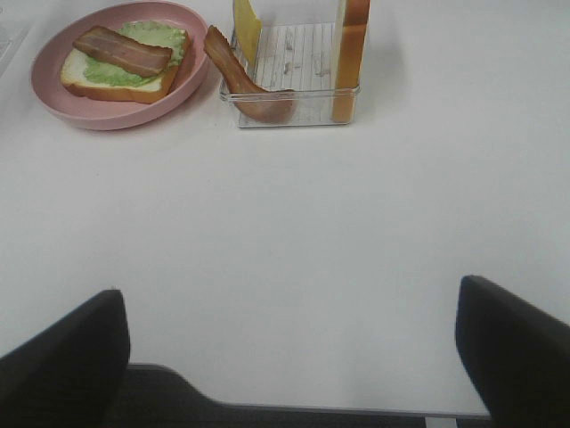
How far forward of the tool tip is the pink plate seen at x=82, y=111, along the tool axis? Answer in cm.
39.3 centimeters
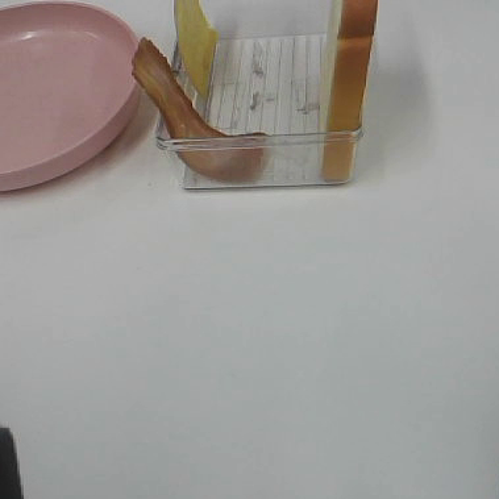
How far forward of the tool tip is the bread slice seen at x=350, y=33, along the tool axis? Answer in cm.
28.1 centimeters
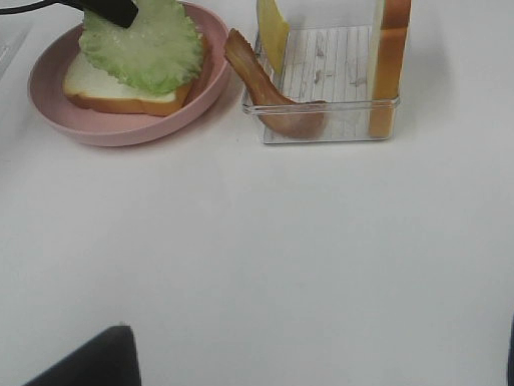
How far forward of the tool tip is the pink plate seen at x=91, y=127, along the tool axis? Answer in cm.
39.0 centimeters
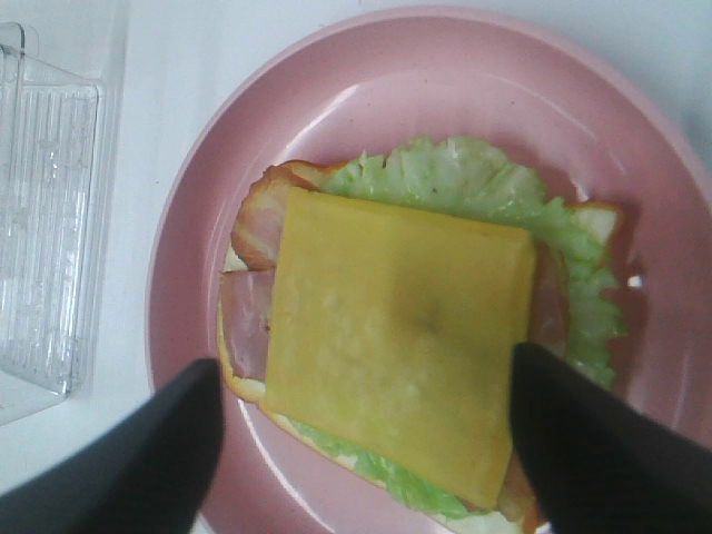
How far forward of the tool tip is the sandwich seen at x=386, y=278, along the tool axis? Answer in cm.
4.8 centimeters
